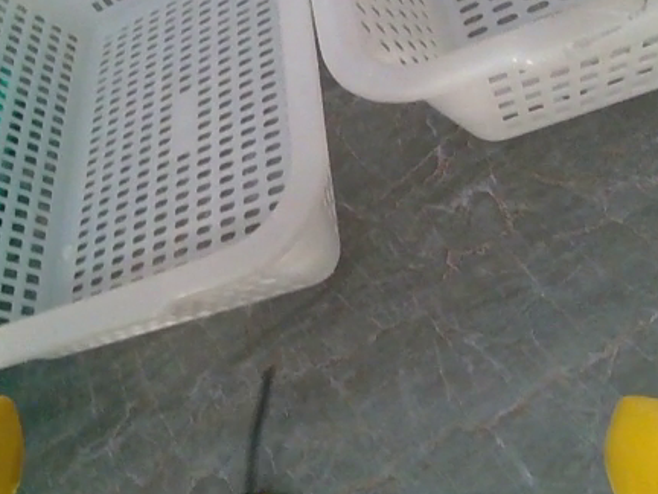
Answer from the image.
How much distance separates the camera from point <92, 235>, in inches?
14.8 in
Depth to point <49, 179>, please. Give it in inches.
15.6 in
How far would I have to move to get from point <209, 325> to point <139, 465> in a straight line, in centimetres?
7.7 cm
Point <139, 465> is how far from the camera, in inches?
12.0 in
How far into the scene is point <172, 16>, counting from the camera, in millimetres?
433 mm
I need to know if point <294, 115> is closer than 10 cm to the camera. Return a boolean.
false
